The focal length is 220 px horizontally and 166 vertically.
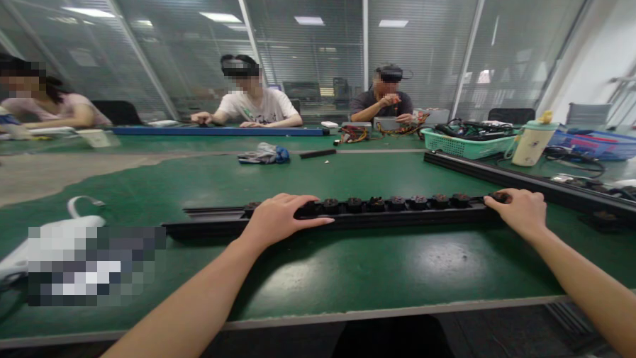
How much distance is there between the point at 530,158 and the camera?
1.974ft

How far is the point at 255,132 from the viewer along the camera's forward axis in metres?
1.39

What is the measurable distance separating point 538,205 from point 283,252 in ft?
1.43

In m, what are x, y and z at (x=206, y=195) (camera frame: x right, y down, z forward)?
(-0.262, 0.058, 0.630)

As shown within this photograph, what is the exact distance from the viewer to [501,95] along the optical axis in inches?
173.65

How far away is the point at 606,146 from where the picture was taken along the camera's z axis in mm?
608

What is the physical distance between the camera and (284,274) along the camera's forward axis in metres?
0.32

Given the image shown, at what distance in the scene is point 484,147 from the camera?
73.4 cm

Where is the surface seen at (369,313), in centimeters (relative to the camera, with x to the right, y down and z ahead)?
(5.6, 20.5, 22.7)

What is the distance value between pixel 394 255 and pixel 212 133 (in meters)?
1.40

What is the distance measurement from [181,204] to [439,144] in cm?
86.0

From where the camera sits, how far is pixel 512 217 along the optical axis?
11.39 inches

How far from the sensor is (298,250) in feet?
1.20

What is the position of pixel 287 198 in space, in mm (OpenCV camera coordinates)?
(-47, 43, 390)

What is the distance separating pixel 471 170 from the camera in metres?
0.60

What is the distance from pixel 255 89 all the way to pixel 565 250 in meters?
1.98

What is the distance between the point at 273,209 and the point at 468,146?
0.75 metres

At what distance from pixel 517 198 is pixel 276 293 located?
0.42 meters
